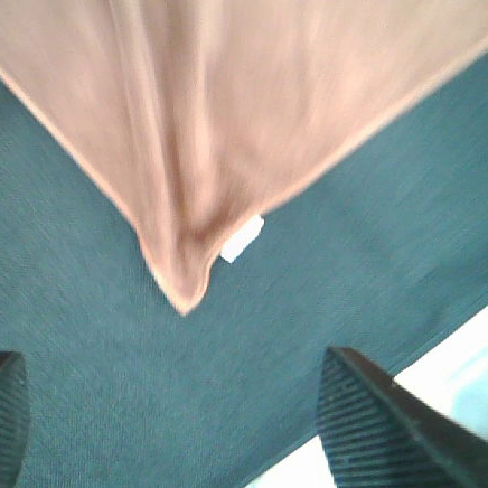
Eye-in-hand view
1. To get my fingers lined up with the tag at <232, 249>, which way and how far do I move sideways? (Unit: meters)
Right 0.043 m
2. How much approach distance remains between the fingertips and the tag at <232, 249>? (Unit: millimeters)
About 232 mm
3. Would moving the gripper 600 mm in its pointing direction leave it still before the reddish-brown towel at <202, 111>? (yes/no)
No
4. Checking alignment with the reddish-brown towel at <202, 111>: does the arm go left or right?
Right
